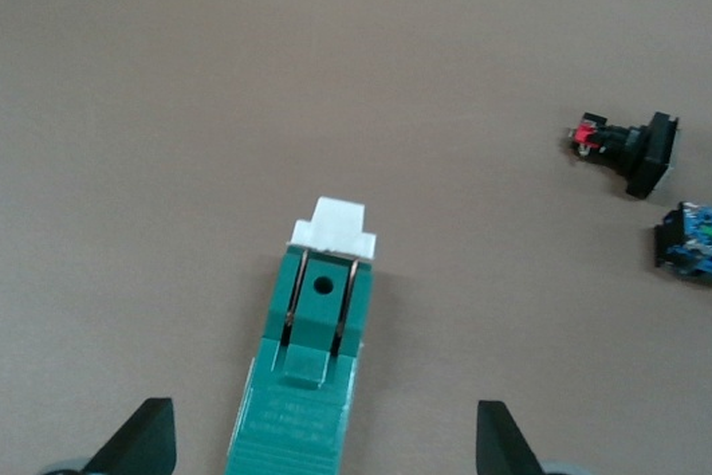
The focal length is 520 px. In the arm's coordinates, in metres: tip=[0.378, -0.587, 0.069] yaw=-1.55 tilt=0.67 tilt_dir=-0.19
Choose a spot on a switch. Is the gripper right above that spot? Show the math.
Switch: pixel (307, 391)
Spot straight below the gripper: (313, 455)
Error right in the picture ≈ -0.002 m
Error up in the picture ≈ 0.025 m
Picture right, in the arm's axes = (cos(yaw), sin(yaw)) = (cos(-1.55), sin(-1.55)) = (0.021, -1.000)
Picture up, in the arm's axes = (-sin(yaw), cos(yaw)) = (1.000, 0.021)
Move = error right * picture right + error up * picture up = -0.002 * (0.021, -1.000) + 0.025 * (1.000, 0.021) = (0.025, 0.003) m
Target = tip + move = (0.378, -0.587) + (0.025, 0.003) = (0.403, -0.584) m
Length of the move = sqrt(0.025^2 + 0.003^2) = 0.025 m
Lined up (within 0.02 m)? 0.025 >= 0.02, so no
